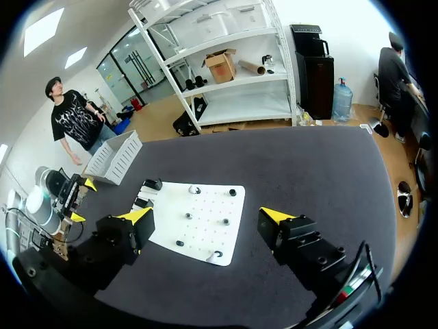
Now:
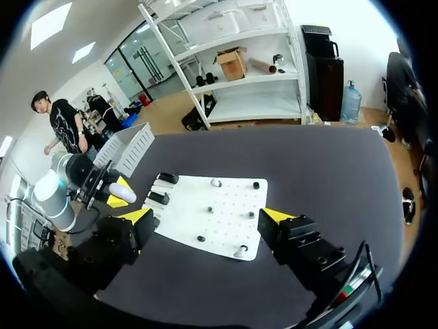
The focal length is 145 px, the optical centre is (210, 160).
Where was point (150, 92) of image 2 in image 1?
[143, 96]
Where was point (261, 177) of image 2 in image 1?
[240, 183]
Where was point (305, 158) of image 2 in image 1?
[285, 163]
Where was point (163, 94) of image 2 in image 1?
[155, 98]
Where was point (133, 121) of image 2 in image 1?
[125, 126]
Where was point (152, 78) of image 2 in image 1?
[144, 82]
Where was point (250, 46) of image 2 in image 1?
[239, 48]
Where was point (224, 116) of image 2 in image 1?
[215, 119]
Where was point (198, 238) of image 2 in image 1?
[177, 242]
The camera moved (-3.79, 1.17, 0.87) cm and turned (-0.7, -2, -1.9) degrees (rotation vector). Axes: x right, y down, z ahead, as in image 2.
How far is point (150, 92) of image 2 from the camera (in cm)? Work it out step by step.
Match in image 1: (143, 96)
Lens distortion: too large to triangulate
Estimated depth ≈ 361.5 cm
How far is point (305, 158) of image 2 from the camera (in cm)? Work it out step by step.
Match in image 1: (285, 163)
Lens distortion: too large to triangulate
Estimated depth ≈ 27.1 cm
